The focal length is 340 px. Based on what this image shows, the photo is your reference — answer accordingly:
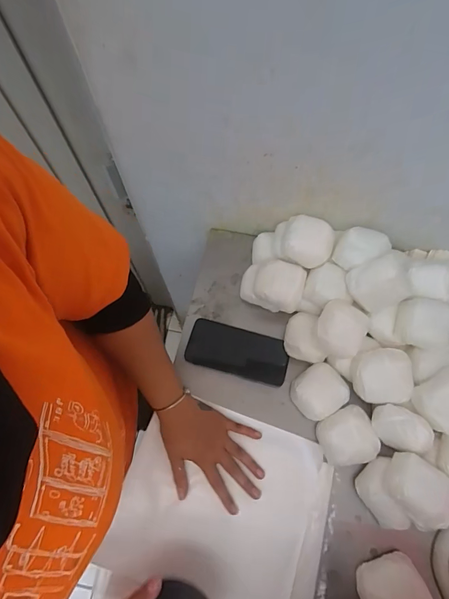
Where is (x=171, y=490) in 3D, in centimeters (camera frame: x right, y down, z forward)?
(-7.7, 27.9, 49.2)

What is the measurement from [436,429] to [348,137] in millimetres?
417

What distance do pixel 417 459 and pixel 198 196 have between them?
52.0 cm

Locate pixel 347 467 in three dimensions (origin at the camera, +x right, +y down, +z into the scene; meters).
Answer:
(0.185, 0.253, 0.508)

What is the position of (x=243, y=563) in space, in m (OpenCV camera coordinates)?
(0.026, 0.360, 0.460)

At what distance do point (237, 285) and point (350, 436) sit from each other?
305 millimetres

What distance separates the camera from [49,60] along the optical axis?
477 millimetres

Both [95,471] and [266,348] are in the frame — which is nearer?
[95,471]

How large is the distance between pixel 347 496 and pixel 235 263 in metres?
0.420

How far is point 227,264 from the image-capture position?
0.647 metres

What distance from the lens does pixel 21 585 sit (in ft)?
0.684

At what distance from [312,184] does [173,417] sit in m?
0.412

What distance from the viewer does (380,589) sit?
428 mm

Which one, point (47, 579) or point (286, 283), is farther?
point (286, 283)

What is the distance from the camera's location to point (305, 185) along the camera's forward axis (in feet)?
1.714

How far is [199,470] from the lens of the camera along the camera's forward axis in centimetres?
50.4

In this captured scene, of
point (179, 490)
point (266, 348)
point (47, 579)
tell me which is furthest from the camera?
point (266, 348)

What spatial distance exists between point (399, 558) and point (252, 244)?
524 millimetres

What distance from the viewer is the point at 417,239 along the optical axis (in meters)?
0.573

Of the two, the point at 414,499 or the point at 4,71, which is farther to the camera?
the point at 4,71

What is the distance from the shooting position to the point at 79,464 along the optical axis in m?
0.237

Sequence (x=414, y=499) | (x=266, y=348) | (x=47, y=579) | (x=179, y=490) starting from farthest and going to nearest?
(x=266, y=348), (x=179, y=490), (x=414, y=499), (x=47, y=579)

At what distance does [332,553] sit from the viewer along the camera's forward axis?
475 millimetres
